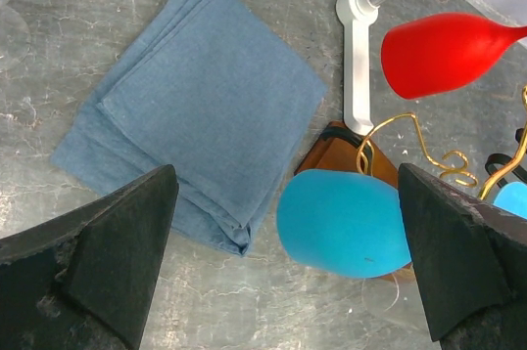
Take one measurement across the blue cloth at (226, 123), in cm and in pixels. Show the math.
Physical size ≈ 20.4 cm
Edges: (113, 67), (292, 156)
Size in pixels = √((292 − 113)² + (156 − 67)²) = 200 px
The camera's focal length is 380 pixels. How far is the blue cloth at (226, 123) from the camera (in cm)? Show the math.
Depth = focal length × physical size ÷ size in pixels = 380 × 20.4 ÷ 200 = 38.8 cm
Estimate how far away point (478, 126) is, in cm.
67.3
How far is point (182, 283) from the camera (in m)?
0.366
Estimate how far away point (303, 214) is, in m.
0.284
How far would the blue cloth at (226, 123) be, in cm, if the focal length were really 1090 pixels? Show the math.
Depth = focal length × physical size ÷ size in pixels = 1090 × 20.4 ÷ 200 = 111.2 cm
